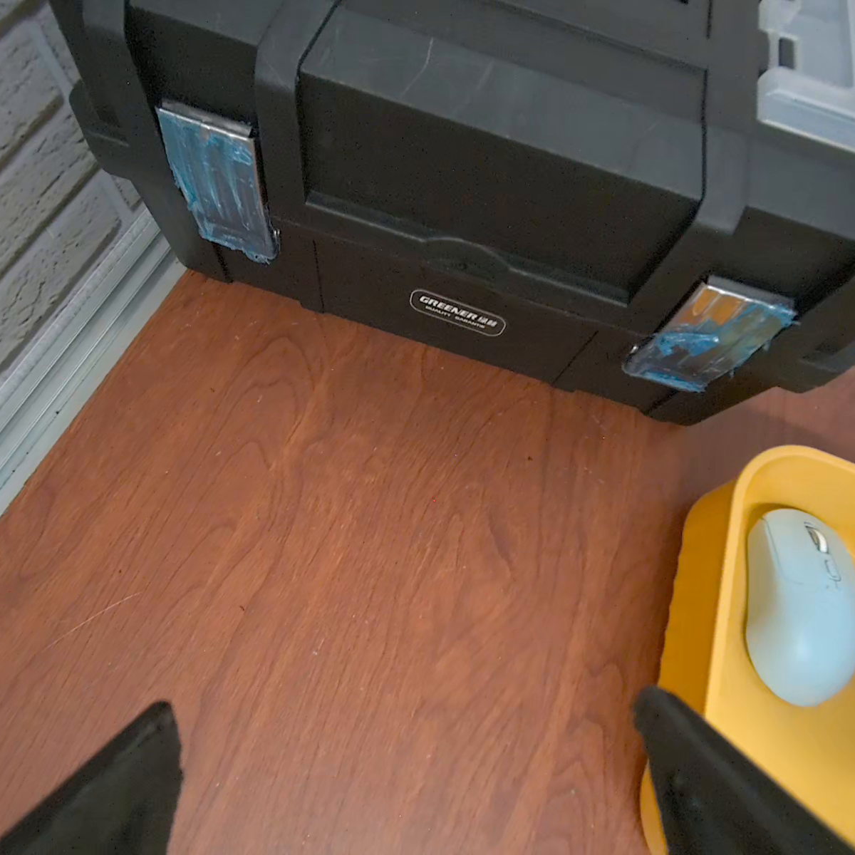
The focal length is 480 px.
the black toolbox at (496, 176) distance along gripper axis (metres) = 0.171
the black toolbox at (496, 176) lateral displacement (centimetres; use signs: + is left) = -3.3
